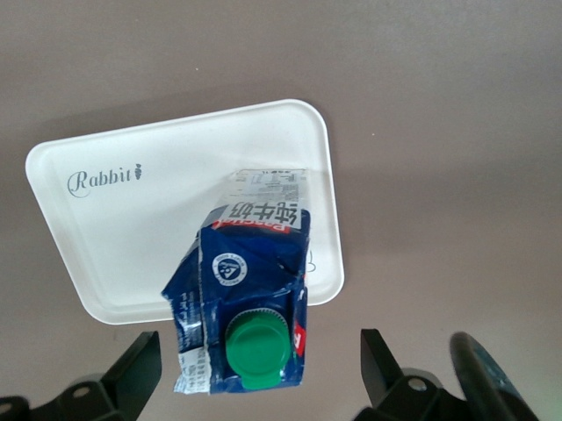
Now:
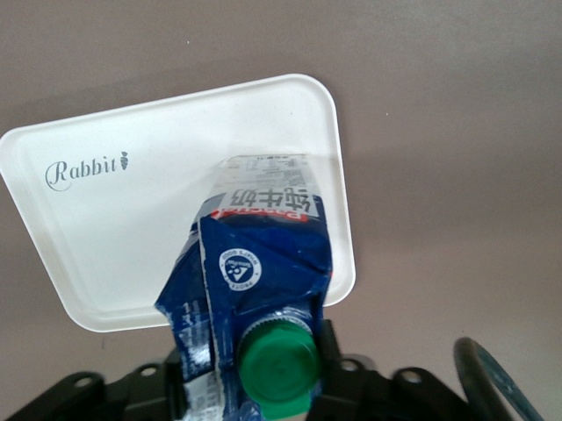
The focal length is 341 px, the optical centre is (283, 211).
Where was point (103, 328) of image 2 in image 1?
[115, 321]
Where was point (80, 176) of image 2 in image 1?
[98, 185]
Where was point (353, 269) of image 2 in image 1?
[342, 271]
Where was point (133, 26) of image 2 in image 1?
[148, 55]
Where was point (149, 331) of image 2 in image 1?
[157, 325]
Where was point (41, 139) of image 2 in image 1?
[65, 151]
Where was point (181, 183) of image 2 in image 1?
[188, 193]
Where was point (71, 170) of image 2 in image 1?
[90, 179]
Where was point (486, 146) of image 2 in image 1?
[462, 164]
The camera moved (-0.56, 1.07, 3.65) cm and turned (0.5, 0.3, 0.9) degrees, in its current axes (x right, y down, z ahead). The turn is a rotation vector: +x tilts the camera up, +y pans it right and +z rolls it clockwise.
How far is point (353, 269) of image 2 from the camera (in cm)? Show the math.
In image 1: (342, 271)
Lens distortion: small
Corrected for the turn = (342, 271) rotated by (-0.5, -0.3, -0.9) degrees = (341, 273)
Disparity in x = 341 − 353 = -12 px
Pixels from centre = 341 − 283 = 58 px
Depth = (focal length × move right − pixels from centre × move ahead) ÷ disparity = (341 × (-0.56) − 58 × 3.65) ÷ (-12) = (-190.96 − 211.7) ÷ (-12) = -402.66 ÷ (-12) = 33.6 cm
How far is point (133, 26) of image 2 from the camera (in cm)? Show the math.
In image 1: (148, 55)
Lens distortion: small
Corrected for the turn = (148, 55) rotated by (-0.5, -0.3, -0.9) degrees = (144, 60)
Disparity in y = 60 − 26 = 34 px
Pixels from centre = 60 − 211 = -151 px
Depth = (focal length × move down − pixels from centre × move ahead) ÷ disparity = (341 × 1.07 − (-151) × 3.65) ÷ 34 = (364.87 − (-551.15)) ÷ 34 = 916.02 ÷ 34 = 26.9 cm
